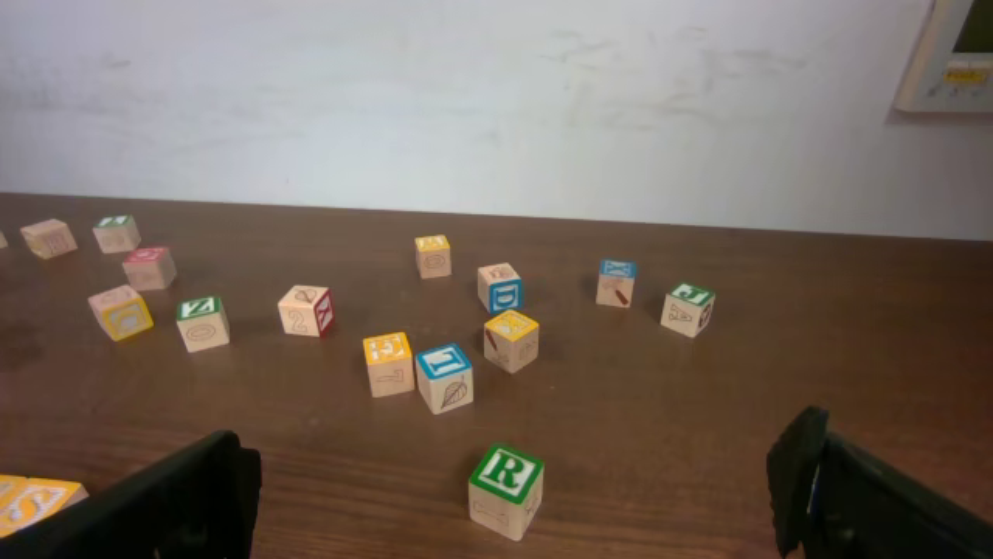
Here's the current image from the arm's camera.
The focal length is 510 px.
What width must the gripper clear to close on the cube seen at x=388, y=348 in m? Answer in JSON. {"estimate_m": 0.029}
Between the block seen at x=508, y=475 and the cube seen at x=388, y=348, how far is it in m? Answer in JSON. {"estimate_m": 0.132}
